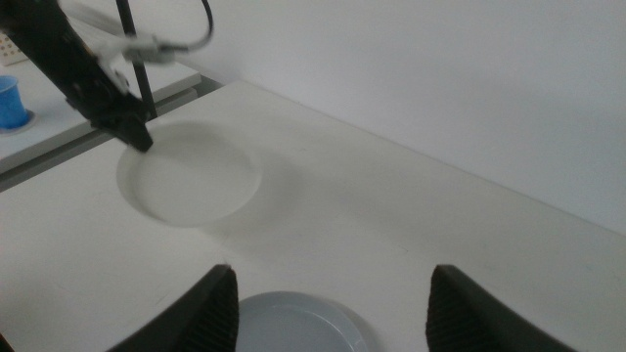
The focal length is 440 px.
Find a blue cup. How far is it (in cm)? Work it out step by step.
Pixel: (10, 103)
Edges: (15, 78), (15, 129)
Size in the image = 129 − 78 = 51 px
True size ≈ 9.2 cm
Distance = focal length × true size ÷ size in the image = 440 × 9.2 ÷ 51 = 79.4 cm
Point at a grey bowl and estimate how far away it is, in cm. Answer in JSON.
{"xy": [292, 324], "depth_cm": 49.5}
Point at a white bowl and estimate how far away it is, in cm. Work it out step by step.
Pixel: (191, 181)
Edges: (143, 213), (230, 140)
Size in the image = √((230 − 143)² + (213 − 140)²) = 114 px
True size ≈ 17.1 cm
Distance = focal length × true size ÷ size in the image = 440 × 17.1 ÷ 114 = 66.0 cm
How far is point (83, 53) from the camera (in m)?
0.480
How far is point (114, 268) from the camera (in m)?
0.564
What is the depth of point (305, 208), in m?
0.635
